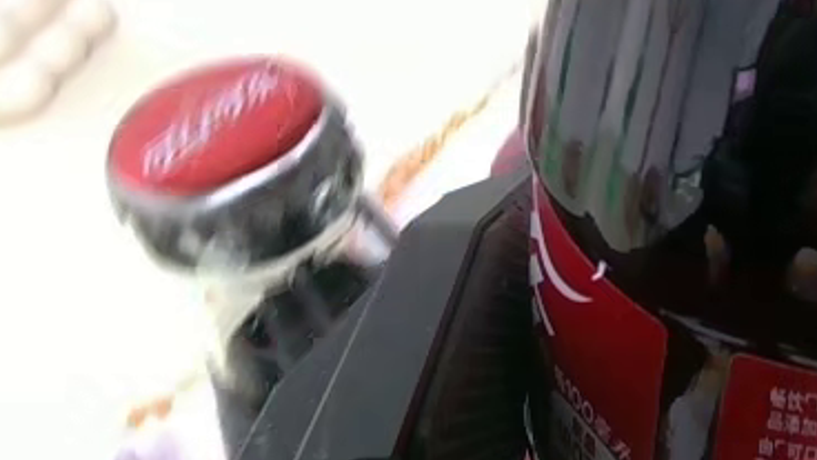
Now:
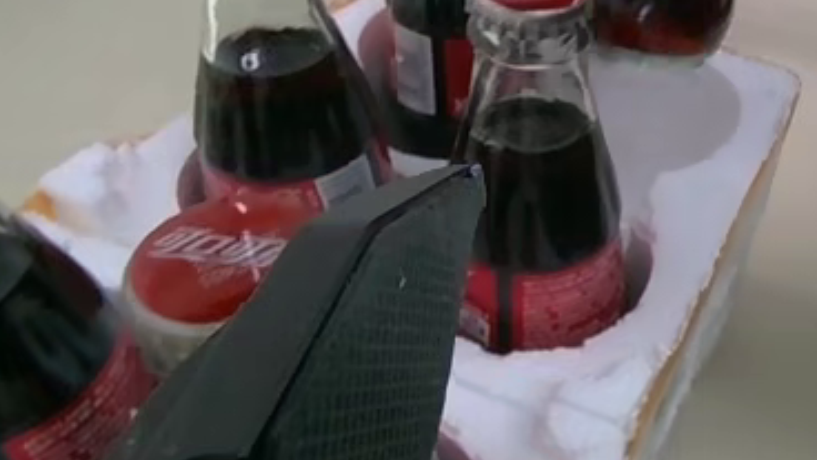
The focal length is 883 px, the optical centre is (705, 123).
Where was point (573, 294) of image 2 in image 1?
out of view
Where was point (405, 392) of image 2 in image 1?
on the gripper
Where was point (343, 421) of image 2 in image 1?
on the gripper
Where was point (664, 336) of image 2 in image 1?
out of view
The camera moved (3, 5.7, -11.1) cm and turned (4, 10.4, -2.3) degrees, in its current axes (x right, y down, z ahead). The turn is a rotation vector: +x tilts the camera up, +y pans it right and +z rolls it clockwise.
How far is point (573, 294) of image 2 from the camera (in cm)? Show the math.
Same point in image 1: out of view, so can't triangulate
Depth by eye ≈ 23.0 cm
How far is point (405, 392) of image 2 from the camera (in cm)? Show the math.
Same point in image 1: it moves with the camera, so can't triangulate
Depth by eye ≈ 7.8 cm
